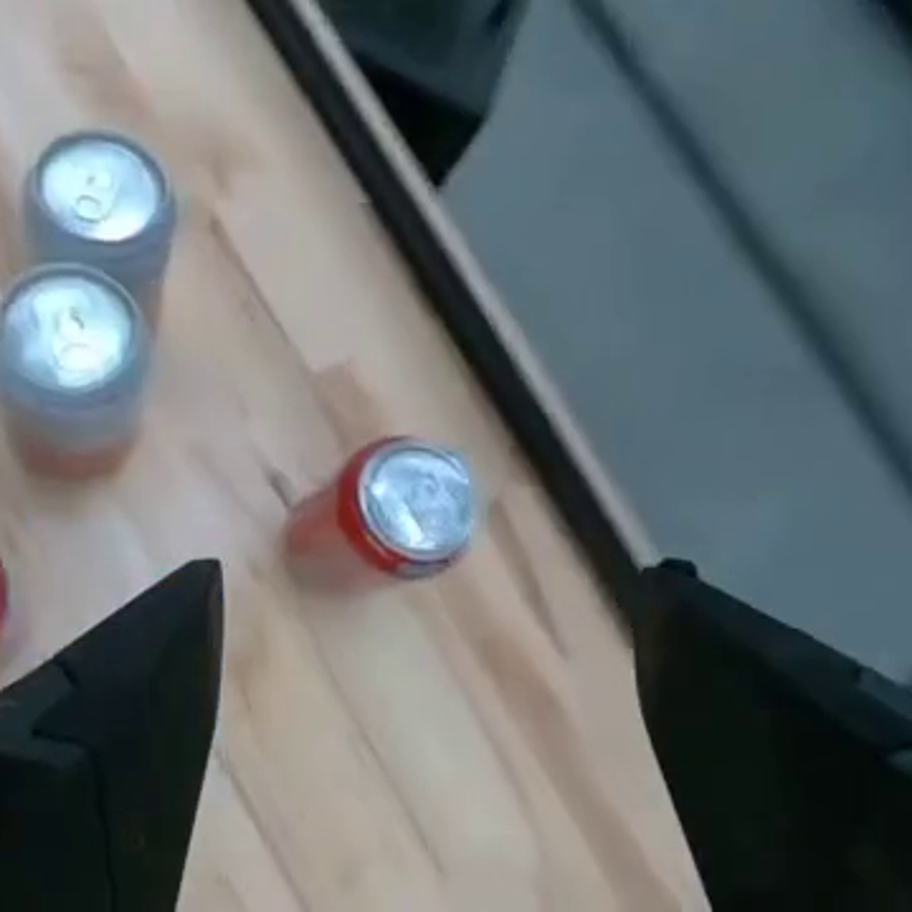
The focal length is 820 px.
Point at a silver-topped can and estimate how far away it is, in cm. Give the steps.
Pixel: (102, 206)
Edges: (32, 169), (170, 248)
Size in pixels = √((170 - 32)² + (248 - 169)²) = 159 px
Actual size ≈ 6.4 cm
Distance from the camera = focal length · actual size / size in pixels = 820 · 6.4 / 159 = 33.0 cm
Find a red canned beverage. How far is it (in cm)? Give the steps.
Pixel: (383, 528)
Edges: (366, 447), (391, 582)
Size in pixels = √((391 - 366)² + (582 - 447)²) = 137 px
Actual size ≈ 6.0 cm
Distance from the camera = focal length · actual size / size in pixels = 820 · 6.0 / 137 = 35.9 cm
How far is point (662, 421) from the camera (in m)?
1.55
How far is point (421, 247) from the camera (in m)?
0.51
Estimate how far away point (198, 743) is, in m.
0.09
